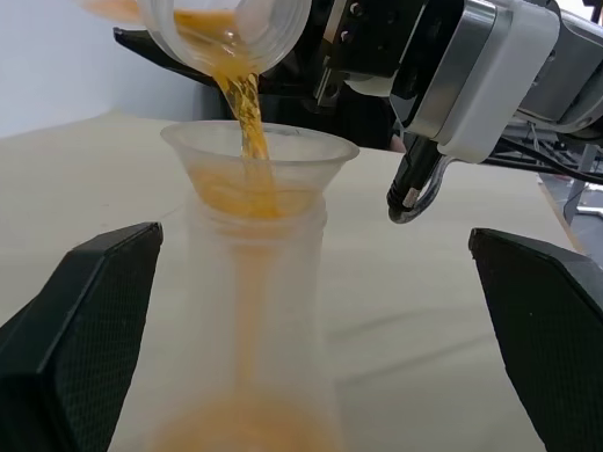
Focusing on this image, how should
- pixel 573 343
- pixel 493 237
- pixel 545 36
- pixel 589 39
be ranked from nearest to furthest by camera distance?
1. pixel 573 343
2. pixel 493 237
3. pixel 545 36
4. pixel 589 39

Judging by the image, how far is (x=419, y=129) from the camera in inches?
6.11

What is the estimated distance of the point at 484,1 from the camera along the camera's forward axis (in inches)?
5.32

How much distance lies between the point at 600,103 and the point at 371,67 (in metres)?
0.159

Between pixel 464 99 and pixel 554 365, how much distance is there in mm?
96

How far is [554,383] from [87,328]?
0.071 metres

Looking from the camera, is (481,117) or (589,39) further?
(589,39)

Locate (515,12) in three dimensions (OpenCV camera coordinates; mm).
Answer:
(64, -64, 135)

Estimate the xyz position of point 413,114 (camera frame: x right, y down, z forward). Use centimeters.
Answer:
(3.7, -3.8, 15.3)

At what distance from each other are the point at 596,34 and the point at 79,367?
0.266 metres

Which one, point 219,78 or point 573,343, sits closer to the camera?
point 573,343

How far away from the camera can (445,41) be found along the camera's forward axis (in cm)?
14.1

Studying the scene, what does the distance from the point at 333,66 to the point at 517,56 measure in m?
0.056

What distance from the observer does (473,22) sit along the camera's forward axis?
133 mm

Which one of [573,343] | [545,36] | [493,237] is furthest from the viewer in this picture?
[545,36]

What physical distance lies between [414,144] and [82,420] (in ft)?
0.500

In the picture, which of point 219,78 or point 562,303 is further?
point 219,78

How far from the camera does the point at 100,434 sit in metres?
0.068

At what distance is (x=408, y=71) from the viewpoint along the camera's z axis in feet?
0.490

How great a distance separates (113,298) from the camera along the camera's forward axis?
2.86 inches

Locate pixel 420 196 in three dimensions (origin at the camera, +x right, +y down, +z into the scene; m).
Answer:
(0.053, -0.014, 0.207)

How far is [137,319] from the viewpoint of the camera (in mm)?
84

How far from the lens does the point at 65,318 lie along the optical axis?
0.061m
